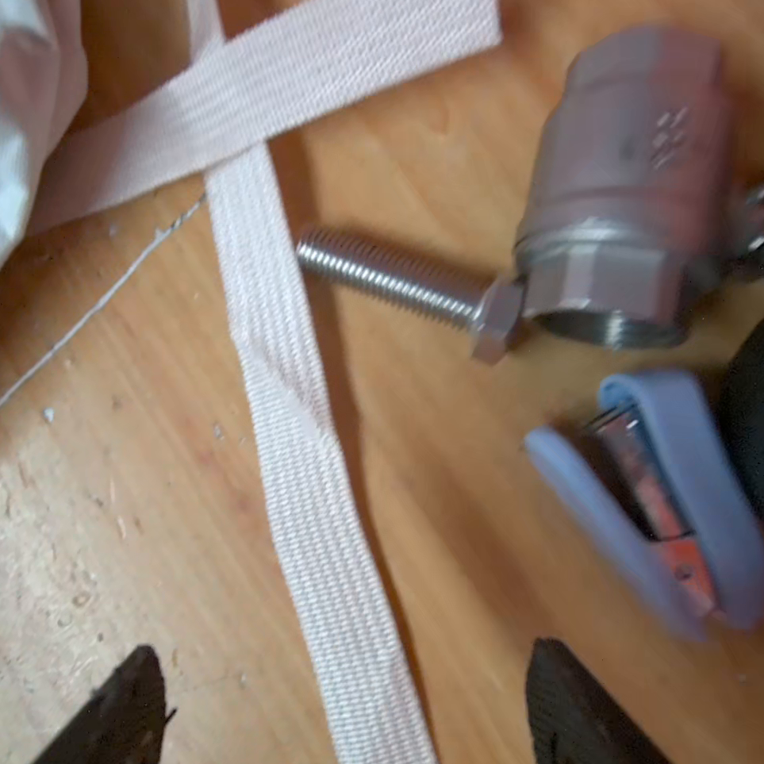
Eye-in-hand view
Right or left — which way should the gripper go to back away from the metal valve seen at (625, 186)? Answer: Left
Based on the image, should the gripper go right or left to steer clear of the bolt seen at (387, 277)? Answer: Left
